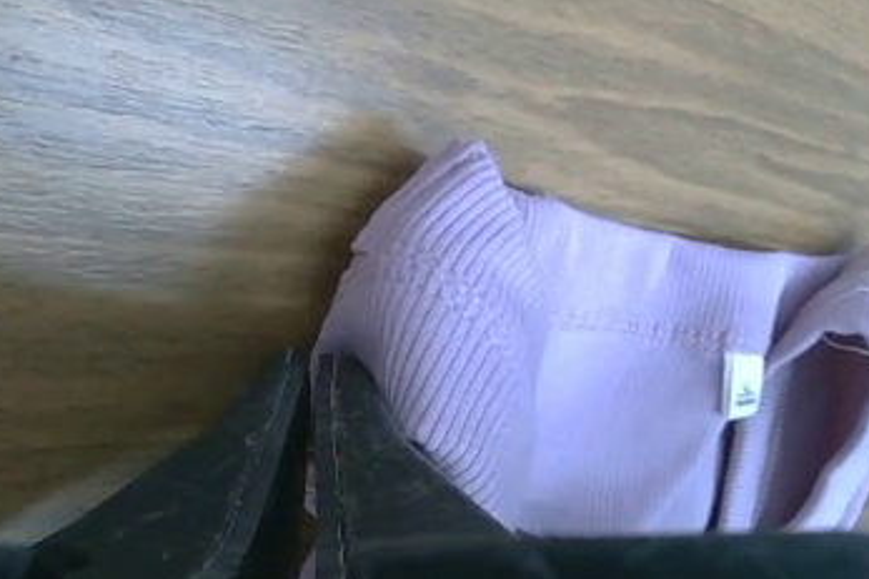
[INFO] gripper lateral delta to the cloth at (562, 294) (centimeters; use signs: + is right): 5
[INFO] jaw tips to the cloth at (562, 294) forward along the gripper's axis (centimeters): 3
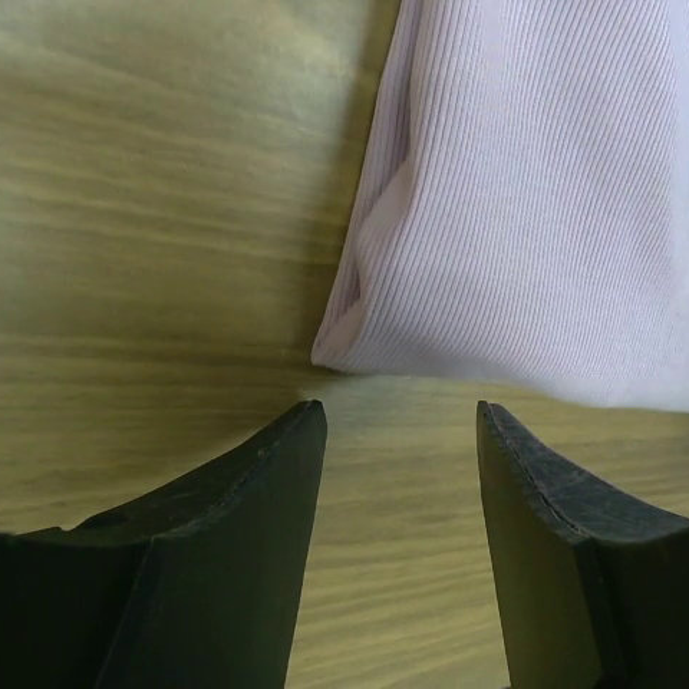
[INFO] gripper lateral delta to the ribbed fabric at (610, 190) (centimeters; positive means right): 6
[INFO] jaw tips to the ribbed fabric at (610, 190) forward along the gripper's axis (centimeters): 4
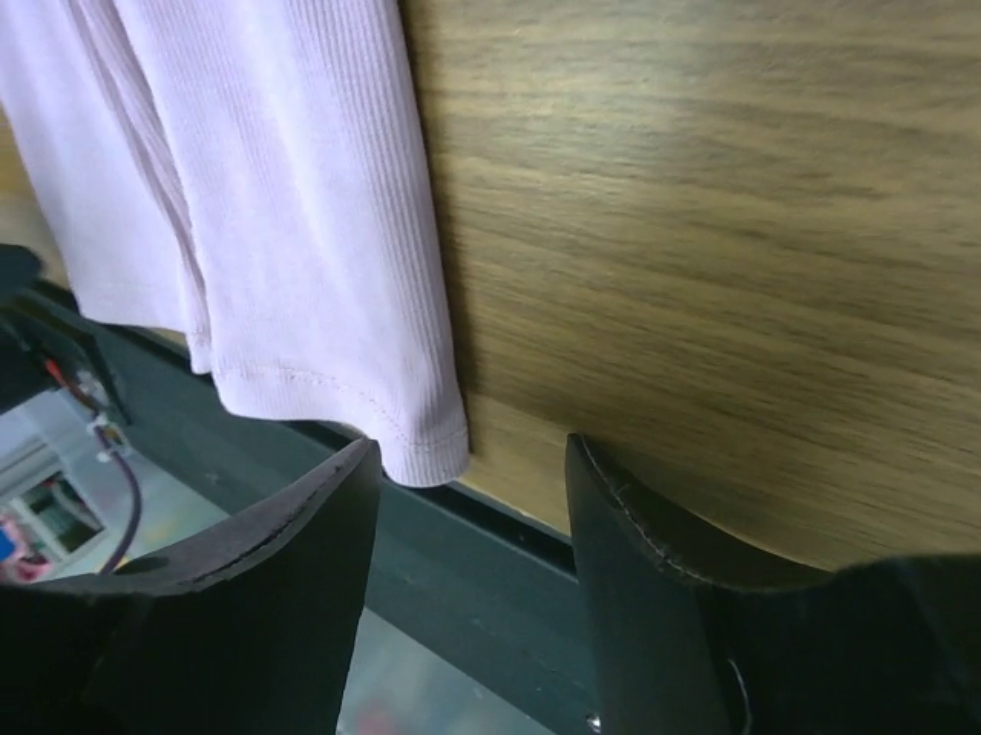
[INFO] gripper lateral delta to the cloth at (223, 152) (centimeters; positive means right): -6
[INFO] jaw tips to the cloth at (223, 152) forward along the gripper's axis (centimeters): 6
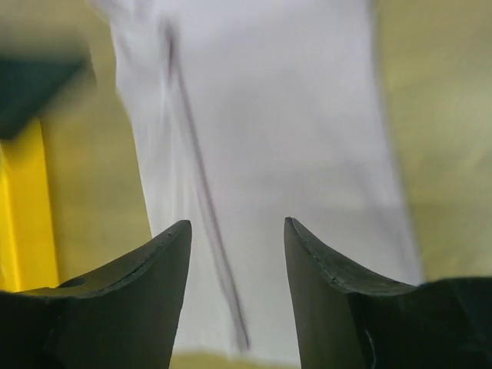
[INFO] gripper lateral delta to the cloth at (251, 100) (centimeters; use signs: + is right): 1
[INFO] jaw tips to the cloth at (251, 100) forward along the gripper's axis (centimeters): 16
